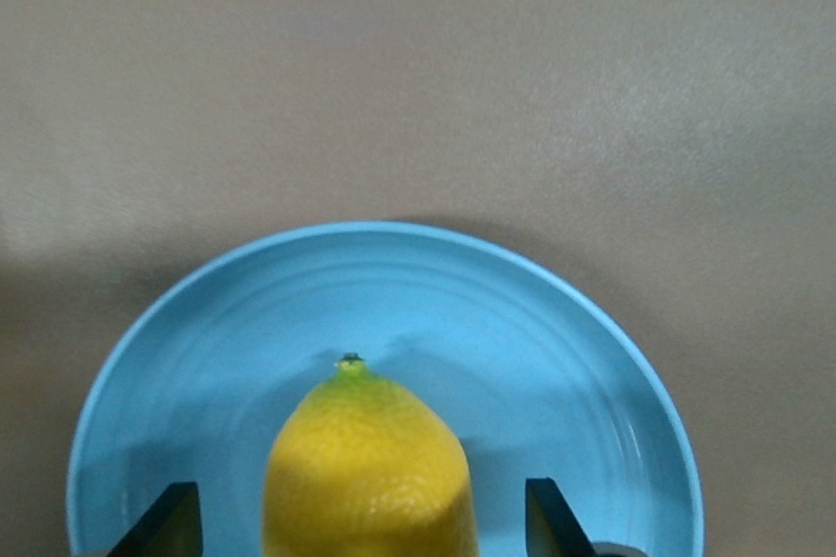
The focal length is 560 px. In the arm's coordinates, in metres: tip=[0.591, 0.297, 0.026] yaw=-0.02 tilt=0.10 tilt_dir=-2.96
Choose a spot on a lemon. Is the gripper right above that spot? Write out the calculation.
Lemon: at (369, 499)
Going straight down, the gripper lands at: (364, 487)
Error right in the picture ≈ 0.006 m
Error up in the picture ≈ 0.012 m (as if seen from straight overhead; perspective puts the point's pixel below the landing spot)
Picture right, in the arm's axes = (cos(yaw), sin(yaw)) = (cos(-0.02), sin(-0.02)) = (1.000, -0.020)
Picture up, in the arm's axes = (-sin(yaw), cos(yaw)) = (0.020, 1.000)
Move = error right × picture right + error up × picture up = 0.006 × (1.000, -0.020) + 0.012 × (0.020, 1.000) = (0.006, 0.012) m
Target = tip + move = (0.591, 0.297) + (0.006, 0.012) = (0.597, 0.309) m
Length of the move = √(0.006² + 0.012²) = 0.013 m
Lined up (within 0.02 m)? 0.013 < 0.02, so yes
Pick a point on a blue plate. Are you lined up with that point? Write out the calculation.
Blue plate: at (555, 370)
Going straight down, the gripper lands at: (364, 487)
Error right in the picture ≈ 0.057 m
Error up in the picture ≈ 0.031 m
Picture right, in the arm's axes = (cos(yaw), sin(yaw)) = (cos(-0.02), sin(-0.02)) = (1.000, -0.020)
Picture up, in the arm's axes = (-sin(yaw), cos(yaw)) = (0.020, 1.000)
Move = error right × picture right + error up × picture up = 0.057 × (1.000, -0.020) + 0.031 × (0.020, 1.000) = (0.058, 0.030) m
Target = tip + move = (0.591, 0.297) + (0.058, 0.030) = (0.649, 0.327) m
Length of the move = √(0.058² + 0.030²) = 0.065 m
Lined up (within 0.02 m)? 0.065 ≥ 0.02, so no
